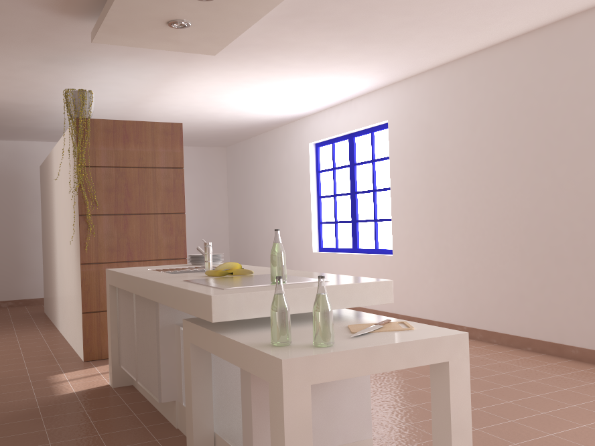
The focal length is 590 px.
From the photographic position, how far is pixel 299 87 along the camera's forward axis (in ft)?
20.3

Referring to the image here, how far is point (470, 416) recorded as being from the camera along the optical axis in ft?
6.91

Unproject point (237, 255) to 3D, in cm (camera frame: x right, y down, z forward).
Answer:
(-103, 56, 1013)

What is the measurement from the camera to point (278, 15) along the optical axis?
408 centimetres

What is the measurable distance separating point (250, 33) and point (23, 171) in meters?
5.93

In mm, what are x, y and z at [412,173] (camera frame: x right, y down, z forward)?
(1148, -499, 5972)

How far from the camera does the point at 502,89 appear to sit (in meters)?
4.93

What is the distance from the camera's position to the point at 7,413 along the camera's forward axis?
3.46 meters

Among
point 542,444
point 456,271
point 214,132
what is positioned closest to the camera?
point 542,444

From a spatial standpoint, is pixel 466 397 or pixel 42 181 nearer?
pixel 466 397

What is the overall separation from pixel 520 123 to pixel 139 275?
10.6ft

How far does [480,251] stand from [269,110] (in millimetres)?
3311

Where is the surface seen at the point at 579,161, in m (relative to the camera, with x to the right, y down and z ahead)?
(2.03, -0.44, 4.32)

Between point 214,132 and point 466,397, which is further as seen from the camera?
point 214,132

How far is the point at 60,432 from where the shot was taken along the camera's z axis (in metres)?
3.09

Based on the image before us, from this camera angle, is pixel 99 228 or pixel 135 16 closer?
pixel 135 16

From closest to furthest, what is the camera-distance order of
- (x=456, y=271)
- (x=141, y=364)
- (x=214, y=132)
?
(x=141, y=364) < (x=456, y=271) < (x=214, y=132)

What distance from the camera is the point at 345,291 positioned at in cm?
244

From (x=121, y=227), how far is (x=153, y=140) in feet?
2.62

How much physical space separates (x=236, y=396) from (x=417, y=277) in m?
3.86

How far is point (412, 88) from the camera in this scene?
234 inches

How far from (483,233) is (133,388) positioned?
10.2ft

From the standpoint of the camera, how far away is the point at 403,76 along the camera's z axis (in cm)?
592
